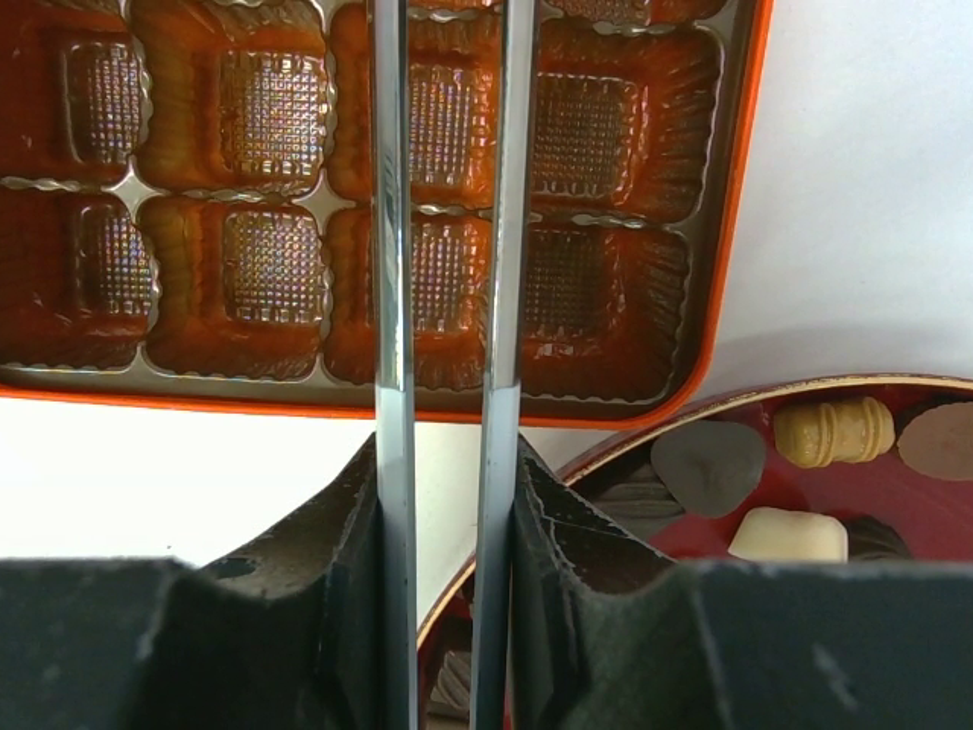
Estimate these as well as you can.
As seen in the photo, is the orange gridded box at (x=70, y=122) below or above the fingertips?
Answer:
Above
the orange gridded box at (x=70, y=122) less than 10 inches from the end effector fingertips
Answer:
Yep
